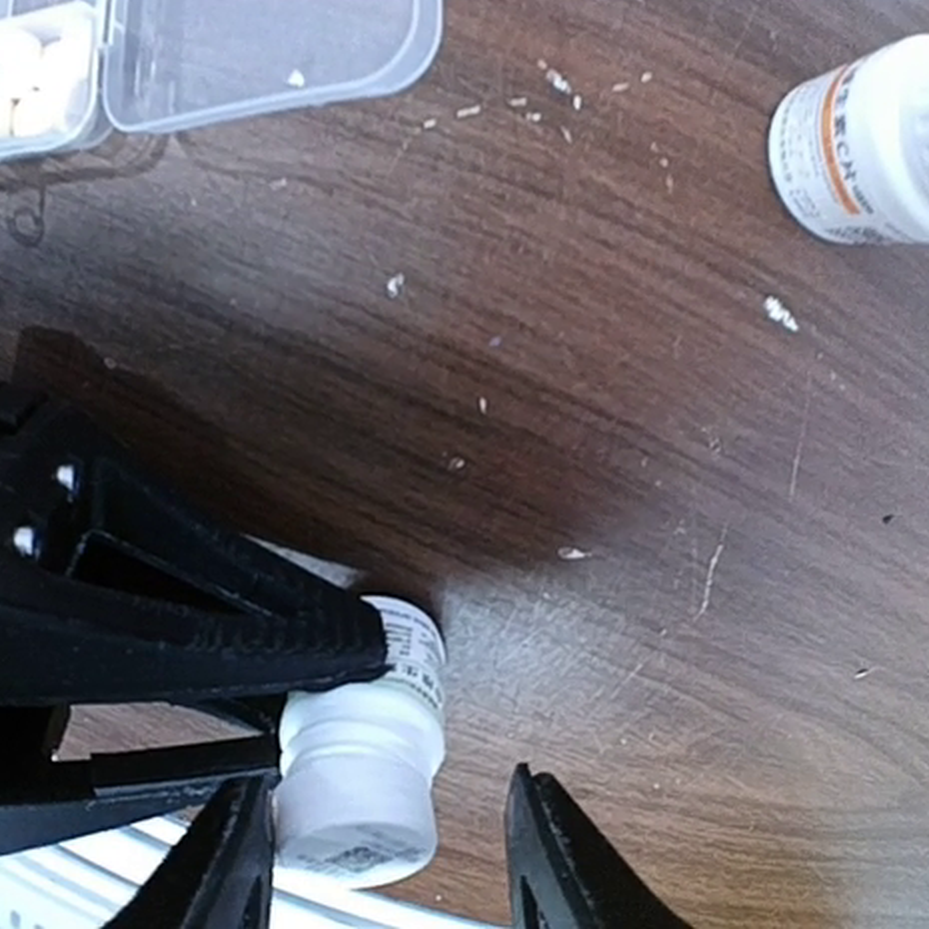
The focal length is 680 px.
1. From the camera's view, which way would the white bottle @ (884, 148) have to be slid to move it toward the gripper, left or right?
left
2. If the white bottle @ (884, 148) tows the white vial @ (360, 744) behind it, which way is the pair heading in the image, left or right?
right
